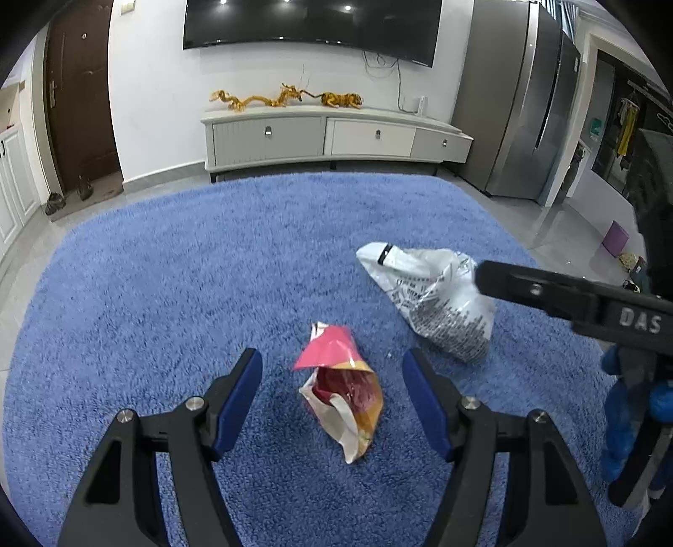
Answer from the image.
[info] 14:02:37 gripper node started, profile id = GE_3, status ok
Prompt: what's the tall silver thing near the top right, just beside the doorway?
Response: it looks like a fridge.

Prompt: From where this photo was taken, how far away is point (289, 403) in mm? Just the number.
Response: 119

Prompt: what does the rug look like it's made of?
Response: it looks like a soft, fluffy fabric.

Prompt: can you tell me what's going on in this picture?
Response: two crumpled wrappers are lying on a blue rug in front of a black gripper, with a low cabinet and a wall-mounted tv behind them.

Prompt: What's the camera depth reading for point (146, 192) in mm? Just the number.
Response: 1197

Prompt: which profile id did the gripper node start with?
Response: it was GE_3

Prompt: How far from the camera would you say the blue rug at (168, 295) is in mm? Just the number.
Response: 156

